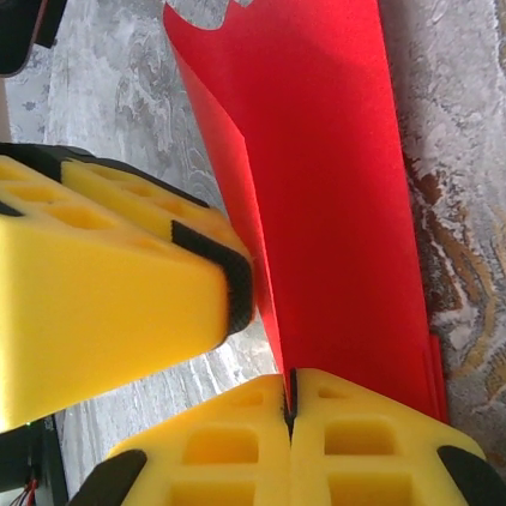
Prompt: In the wrist camera's image, what's the vertical gap between the slim bright red paper plane and the gripper's pointing direction? [inches] Answer in a sentence.
Response: Viewed through the wrist-mounted camera, the slim bright red paper plane is displaced vertically from the gripper's boresight by 2.0 in up.

Prompt: Where along the depth axis is the slim bright red paper plane, counting from the camera? [inches] Answer in a sentence.
Response: Relative to the camera, the slim bright red paper plane sits at a depth of 4.5 in.

